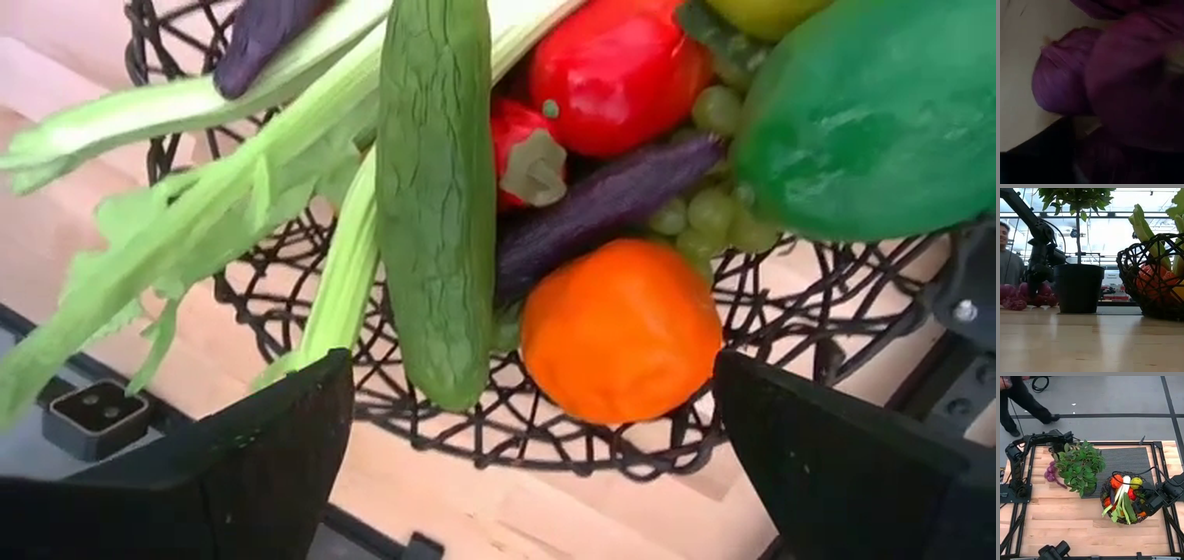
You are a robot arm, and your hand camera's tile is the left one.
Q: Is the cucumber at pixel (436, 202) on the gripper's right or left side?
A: left
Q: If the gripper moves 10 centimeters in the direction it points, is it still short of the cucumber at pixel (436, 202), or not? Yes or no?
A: No.
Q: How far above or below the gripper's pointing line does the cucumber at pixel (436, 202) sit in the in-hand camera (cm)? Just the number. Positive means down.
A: -2.4
